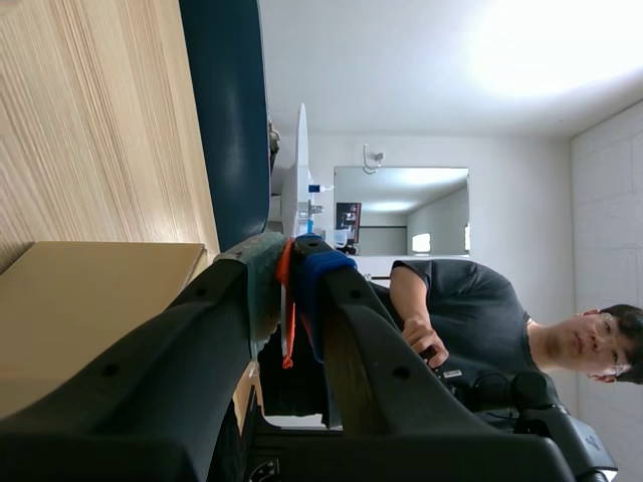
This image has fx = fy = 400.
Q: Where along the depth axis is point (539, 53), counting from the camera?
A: Looks like 1.594 metres.
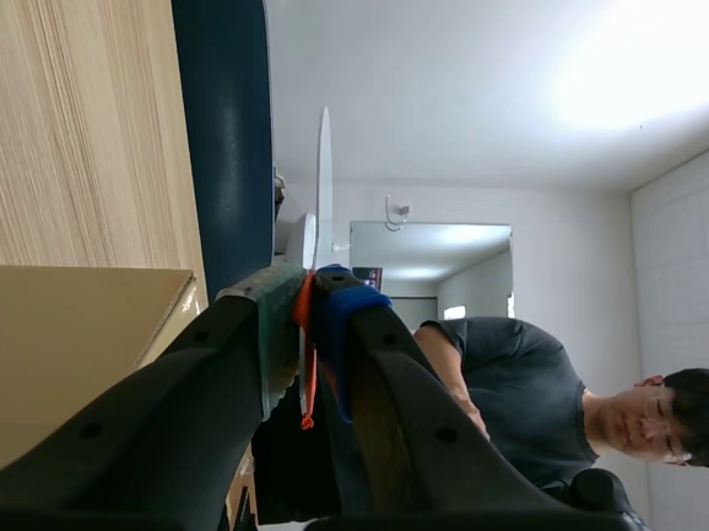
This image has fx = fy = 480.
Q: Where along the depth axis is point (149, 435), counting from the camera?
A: Looks like 0.064 metres.
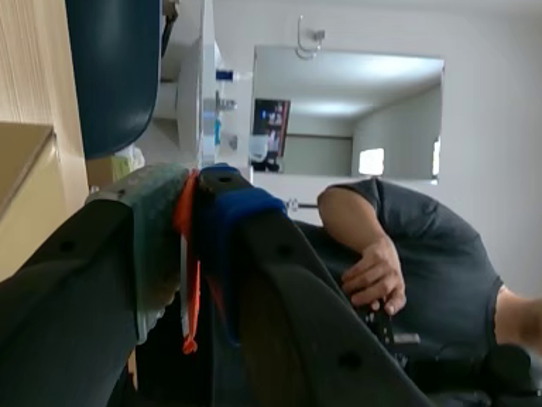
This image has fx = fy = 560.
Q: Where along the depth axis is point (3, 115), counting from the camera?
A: Looks like 0.393 metres.
